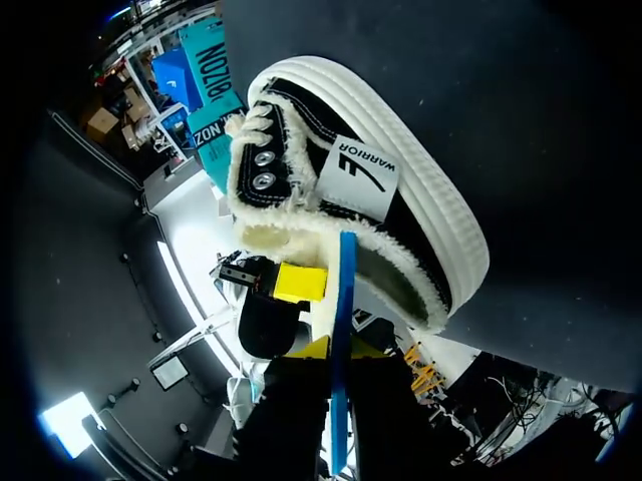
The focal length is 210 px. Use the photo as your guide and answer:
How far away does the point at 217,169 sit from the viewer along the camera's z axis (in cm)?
37.3

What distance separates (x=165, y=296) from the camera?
255.8 cm

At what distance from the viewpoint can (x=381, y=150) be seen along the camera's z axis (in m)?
0.098

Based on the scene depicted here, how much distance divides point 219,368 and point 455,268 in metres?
3.655

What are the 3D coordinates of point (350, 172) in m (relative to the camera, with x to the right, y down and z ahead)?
(0.008, -0.040, 0.096)

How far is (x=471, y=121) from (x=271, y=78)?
0.138 m

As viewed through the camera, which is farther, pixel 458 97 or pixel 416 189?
pixel 416 189

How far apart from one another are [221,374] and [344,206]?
3.704 m

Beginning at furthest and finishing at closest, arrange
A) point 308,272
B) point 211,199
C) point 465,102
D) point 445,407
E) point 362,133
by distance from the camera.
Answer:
point 211,199, point 445,407, point 308,272, point 362,133, point 465,102

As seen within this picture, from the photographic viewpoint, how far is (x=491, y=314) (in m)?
0.120

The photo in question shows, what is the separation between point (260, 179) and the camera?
0.099m

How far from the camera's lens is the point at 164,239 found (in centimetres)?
277.9

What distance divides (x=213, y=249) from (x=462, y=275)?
3815 mm

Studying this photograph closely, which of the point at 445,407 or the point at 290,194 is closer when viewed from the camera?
the point at 290,194

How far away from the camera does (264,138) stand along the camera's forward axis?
107 mm

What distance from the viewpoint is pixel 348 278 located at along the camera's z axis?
0.308 feet

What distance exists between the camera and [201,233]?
3157mm

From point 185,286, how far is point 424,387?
13.729 feet

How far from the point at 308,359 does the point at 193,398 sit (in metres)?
3.877

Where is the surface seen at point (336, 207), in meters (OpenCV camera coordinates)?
(0.001, -0.022, 0.097)

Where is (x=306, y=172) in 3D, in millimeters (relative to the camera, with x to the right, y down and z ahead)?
(-14, -41, 99)

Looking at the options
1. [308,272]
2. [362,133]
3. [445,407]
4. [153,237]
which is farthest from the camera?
[153,237]

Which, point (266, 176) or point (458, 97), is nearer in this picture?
point (458, 97)
